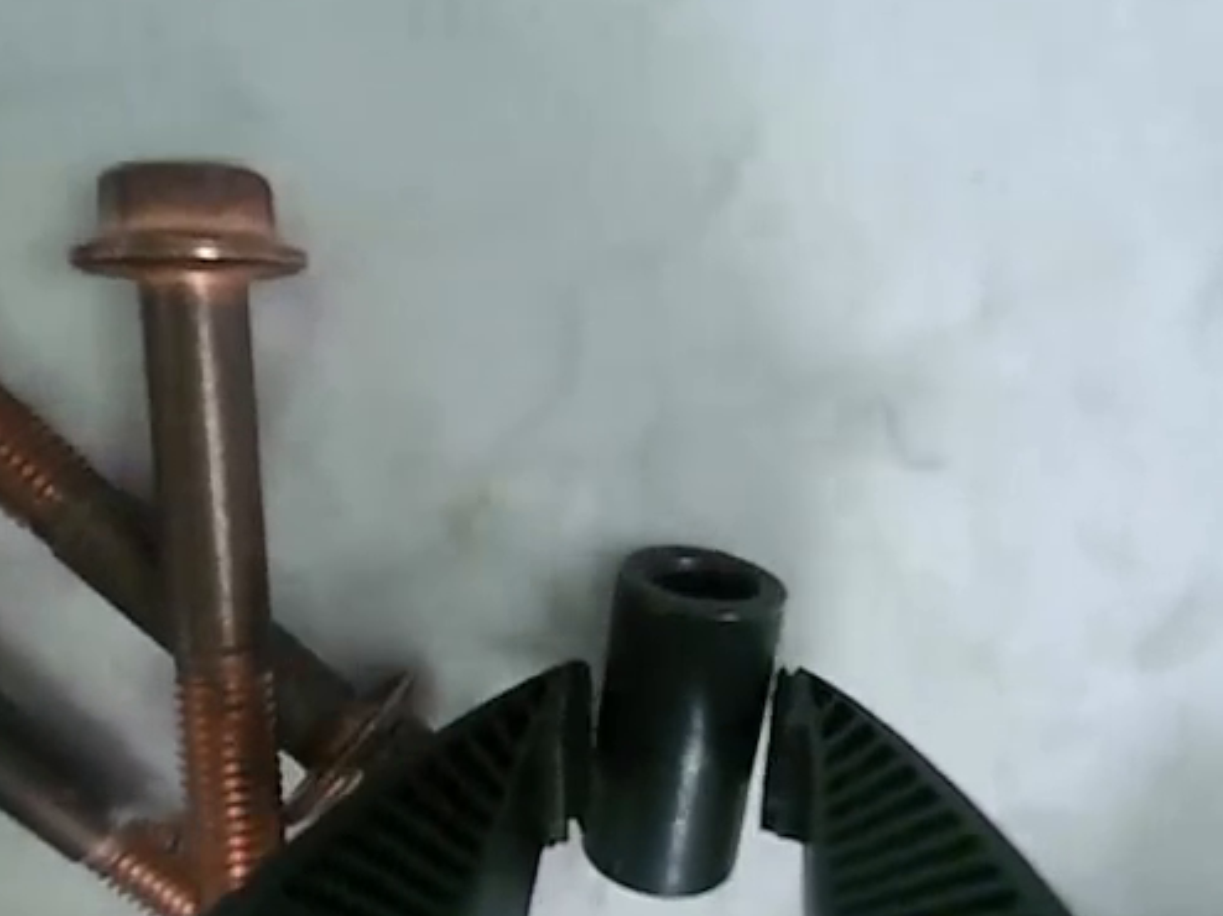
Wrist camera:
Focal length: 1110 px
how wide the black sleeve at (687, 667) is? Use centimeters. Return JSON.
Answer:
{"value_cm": 1.8}
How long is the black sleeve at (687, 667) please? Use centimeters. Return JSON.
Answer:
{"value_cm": 4.0}
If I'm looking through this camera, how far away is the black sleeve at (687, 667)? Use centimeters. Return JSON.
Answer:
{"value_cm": 11.9}
